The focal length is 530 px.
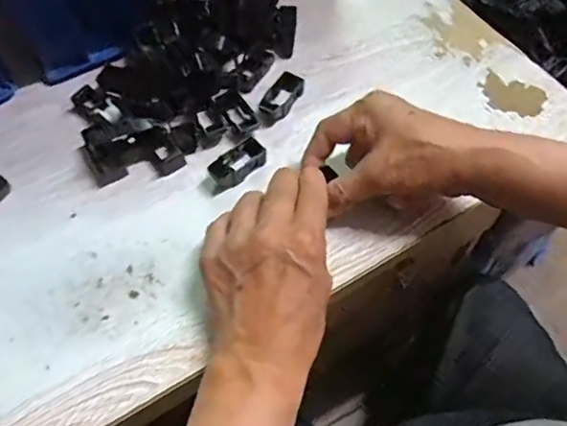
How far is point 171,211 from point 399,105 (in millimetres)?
196

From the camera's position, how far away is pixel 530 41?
2.123 feet

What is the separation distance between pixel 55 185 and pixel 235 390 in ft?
0.782

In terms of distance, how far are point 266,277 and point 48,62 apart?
0.323 meters

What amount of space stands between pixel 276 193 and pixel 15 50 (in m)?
0.291

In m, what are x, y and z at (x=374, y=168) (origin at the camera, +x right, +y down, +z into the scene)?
(0.064, -0.031, 0.376)

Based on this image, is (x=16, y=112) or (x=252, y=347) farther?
(x=16, y=112)

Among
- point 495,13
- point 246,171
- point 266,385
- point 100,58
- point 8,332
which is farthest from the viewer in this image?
point 495,13

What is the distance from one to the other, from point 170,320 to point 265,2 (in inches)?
12.04

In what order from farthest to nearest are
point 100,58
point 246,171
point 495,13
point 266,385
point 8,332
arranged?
1. point 495,13
2. point 100,58
3. point 246,171
4. point 8,332
5. point 266,385

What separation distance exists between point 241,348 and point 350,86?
10.56 inches

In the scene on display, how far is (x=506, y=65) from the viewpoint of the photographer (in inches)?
19.48

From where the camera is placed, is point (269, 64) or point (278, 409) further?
point (269, 64)

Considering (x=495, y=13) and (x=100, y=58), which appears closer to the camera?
(x=100, y=58)

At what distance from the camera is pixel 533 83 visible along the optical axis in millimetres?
483

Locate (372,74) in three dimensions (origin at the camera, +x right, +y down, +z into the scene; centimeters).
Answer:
(8.3, -13.0, 50.1)

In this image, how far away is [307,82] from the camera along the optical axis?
0.490 meters

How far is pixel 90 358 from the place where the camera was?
375 mm

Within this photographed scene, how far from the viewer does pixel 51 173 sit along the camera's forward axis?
1.462ft

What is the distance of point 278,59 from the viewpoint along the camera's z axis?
51.2 centimetres

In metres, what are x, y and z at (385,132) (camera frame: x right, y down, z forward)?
(0.071, -0.056, 0.373)

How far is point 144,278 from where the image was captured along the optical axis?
0.404m

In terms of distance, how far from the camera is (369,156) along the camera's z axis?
0.379m
